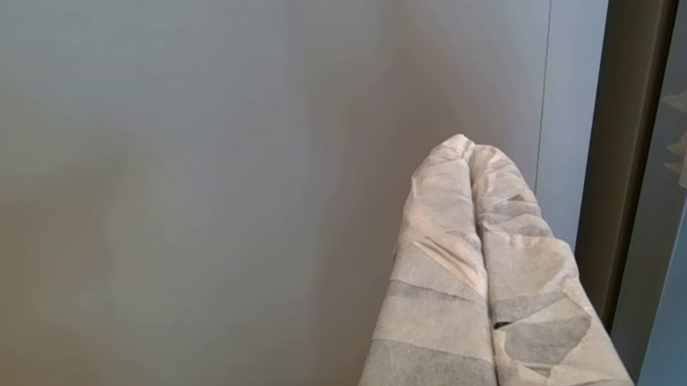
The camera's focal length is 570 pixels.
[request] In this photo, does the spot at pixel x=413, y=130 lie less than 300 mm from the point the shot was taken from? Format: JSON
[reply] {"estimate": false}
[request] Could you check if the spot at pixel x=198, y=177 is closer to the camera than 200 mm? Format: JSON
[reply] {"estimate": false}
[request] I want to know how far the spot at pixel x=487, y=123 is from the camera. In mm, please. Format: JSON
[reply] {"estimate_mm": 456}
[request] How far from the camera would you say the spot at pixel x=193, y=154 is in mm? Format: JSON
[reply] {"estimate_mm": 357}
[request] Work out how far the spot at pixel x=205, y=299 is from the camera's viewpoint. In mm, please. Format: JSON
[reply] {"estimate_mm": 411}
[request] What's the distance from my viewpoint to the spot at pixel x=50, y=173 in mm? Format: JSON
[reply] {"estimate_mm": 327}
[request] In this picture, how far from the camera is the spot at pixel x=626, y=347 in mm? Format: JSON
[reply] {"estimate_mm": 630}
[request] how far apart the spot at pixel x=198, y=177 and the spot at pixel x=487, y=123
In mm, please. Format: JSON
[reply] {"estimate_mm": 230}
